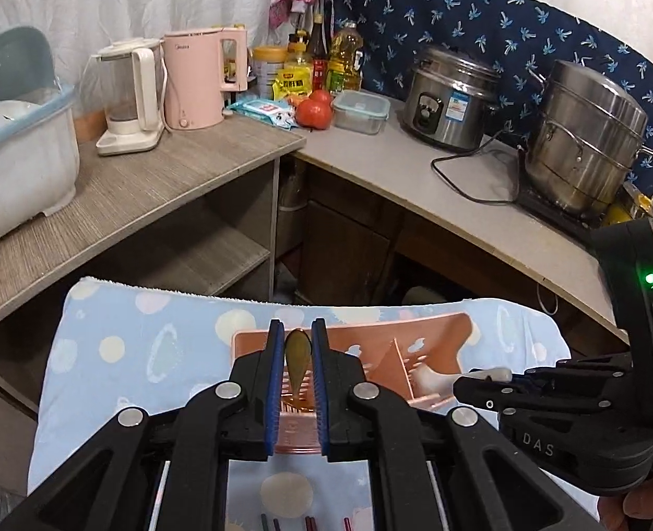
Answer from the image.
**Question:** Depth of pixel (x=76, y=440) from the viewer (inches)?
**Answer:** 8.9

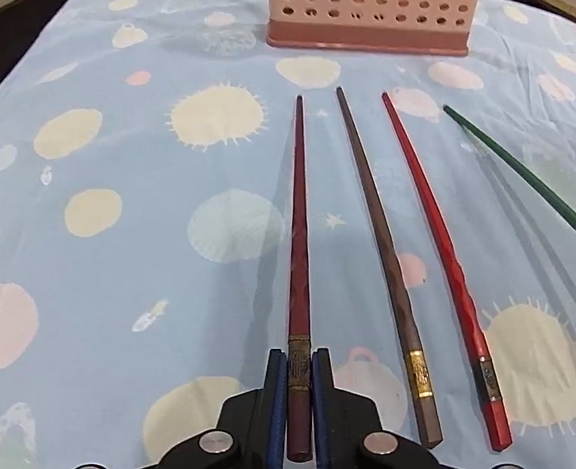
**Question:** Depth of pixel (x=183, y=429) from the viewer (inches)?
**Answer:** 5.6

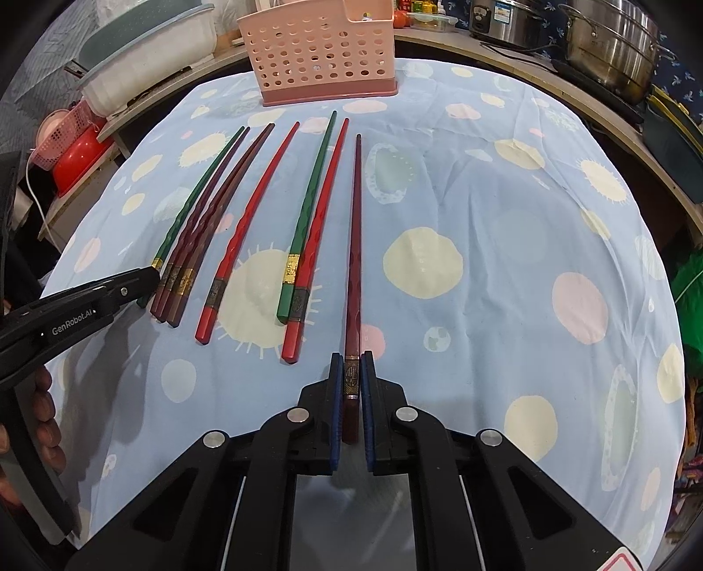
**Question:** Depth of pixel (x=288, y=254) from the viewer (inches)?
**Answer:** 6.3

